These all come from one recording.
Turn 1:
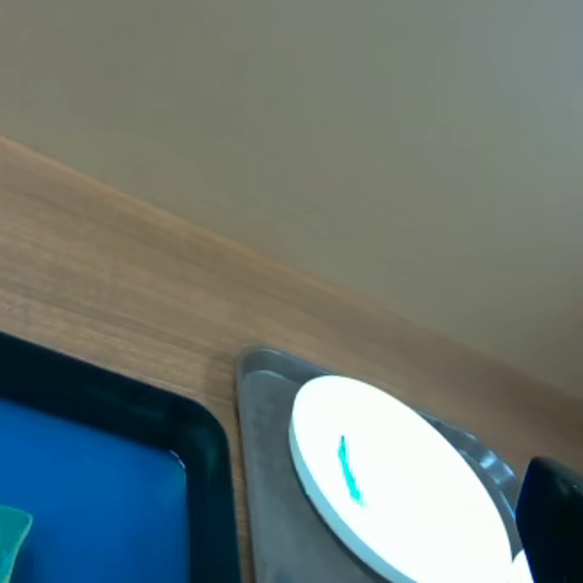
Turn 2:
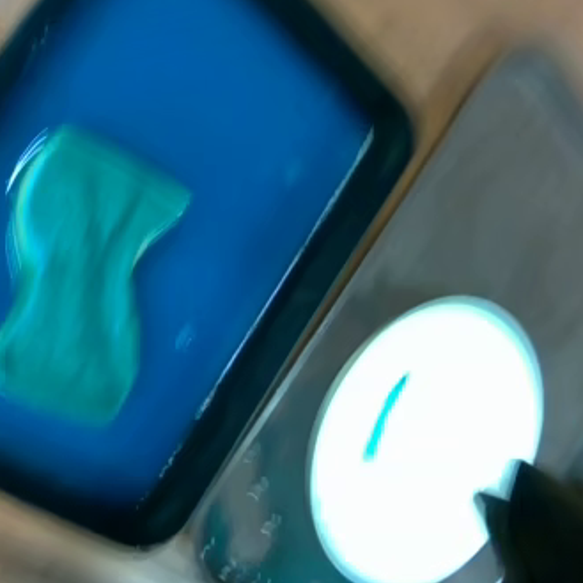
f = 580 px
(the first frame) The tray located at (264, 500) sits 28cm from the gripper's fingertips.
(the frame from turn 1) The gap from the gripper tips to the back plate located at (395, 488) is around 37cm.
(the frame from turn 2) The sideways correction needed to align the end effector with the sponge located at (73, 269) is 7cm to the left.
